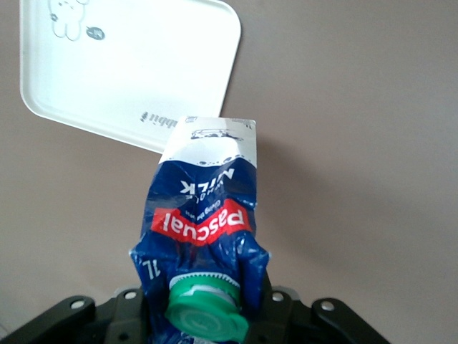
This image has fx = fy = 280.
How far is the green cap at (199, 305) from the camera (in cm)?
10.1
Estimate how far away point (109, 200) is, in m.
0.48
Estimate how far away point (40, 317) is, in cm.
10.1
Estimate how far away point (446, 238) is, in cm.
41.8
